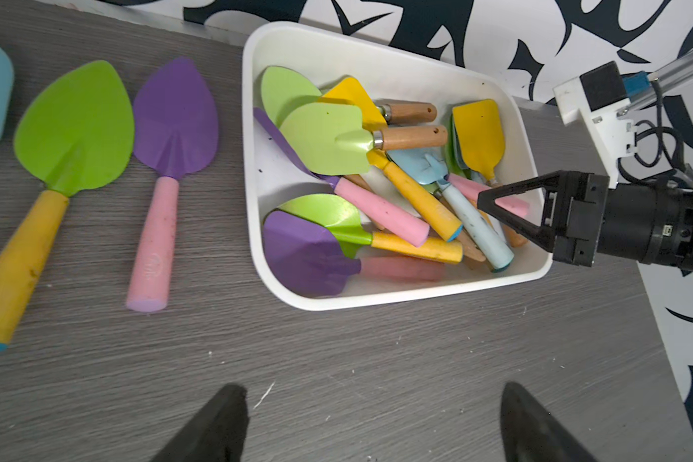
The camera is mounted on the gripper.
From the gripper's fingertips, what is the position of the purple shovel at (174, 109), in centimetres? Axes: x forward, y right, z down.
21.0, -17.4, -14.2

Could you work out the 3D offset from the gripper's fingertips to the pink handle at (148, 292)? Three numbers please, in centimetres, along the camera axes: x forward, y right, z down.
13.9, -15.2, 0.0

